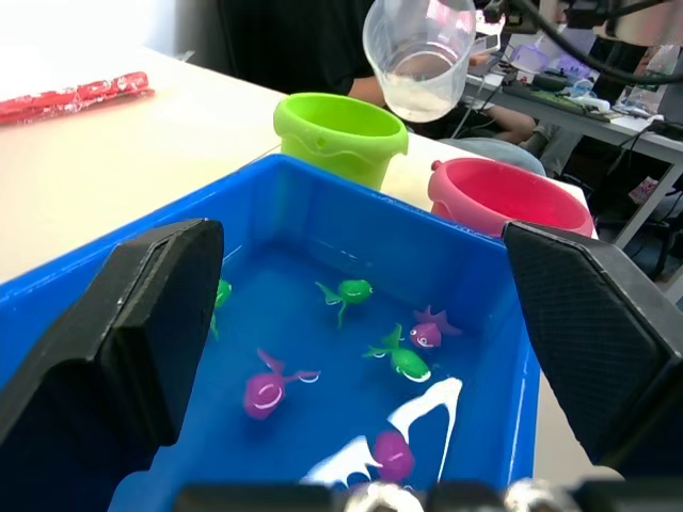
Prompt: From this vantage point, how far off is point column 481, row 324?
A. 26.1 cm
B. 44.8 cm
Response: A.

Prompt: Compute the depth of point column 130, row 376 in camera coordinates.
A. 12.1 cm
B. 6.0 cm
Response: B.

Prompt: What depth does the camera see point column 68, row 258 at?
A. 9.8 cm
B. 16.1 cm
Response: B.

Prompt: What is the distance between the camera and point column 403, row 434?
A. 152.3 cm
B. 20.1 cm
C. 39.5 cm
D. 77.6 cm
Response: B.

